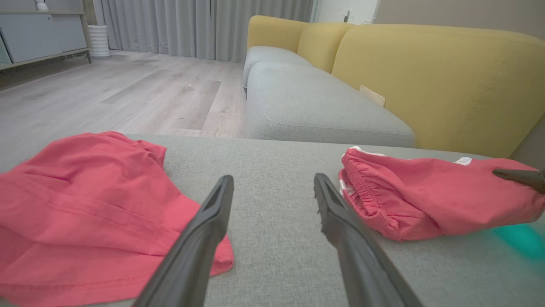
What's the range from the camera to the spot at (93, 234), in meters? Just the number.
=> 0.173
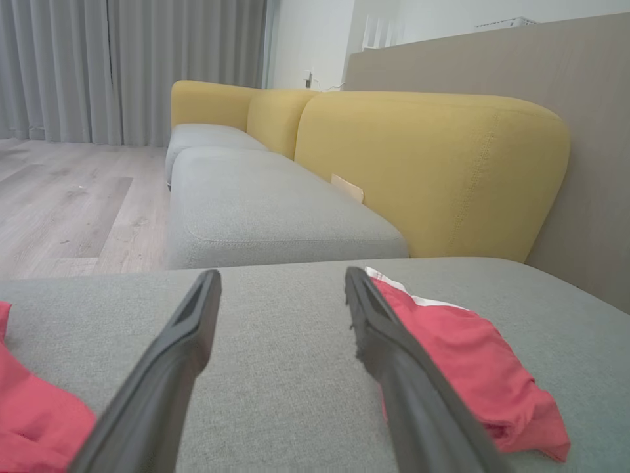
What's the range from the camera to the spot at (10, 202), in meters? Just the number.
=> 1.419
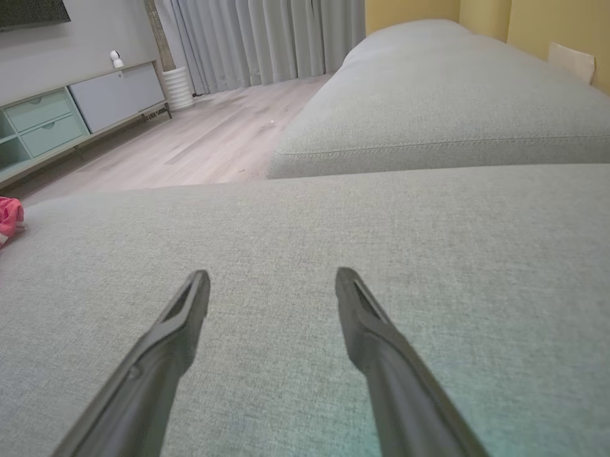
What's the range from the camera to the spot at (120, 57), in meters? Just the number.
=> 2.787
